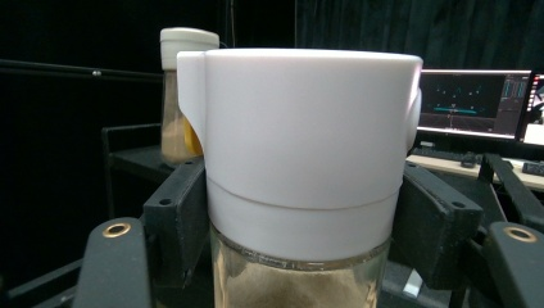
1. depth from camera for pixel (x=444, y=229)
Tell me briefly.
From the lens, pixel (x=444, y=229) is about 0.067 m away.
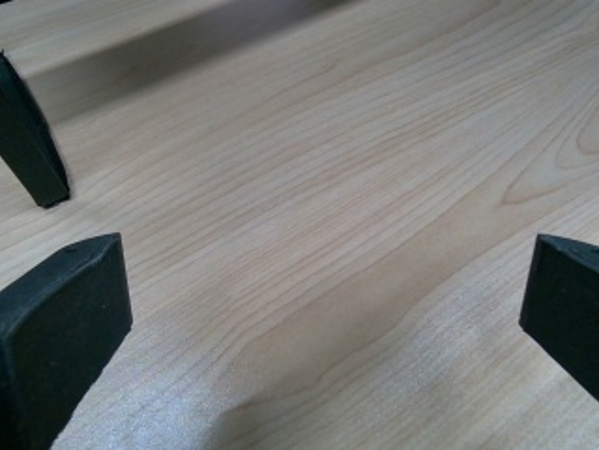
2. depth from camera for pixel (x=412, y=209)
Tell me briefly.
From the lens, pixel (x=412, y=209) is about 0.148 m away.
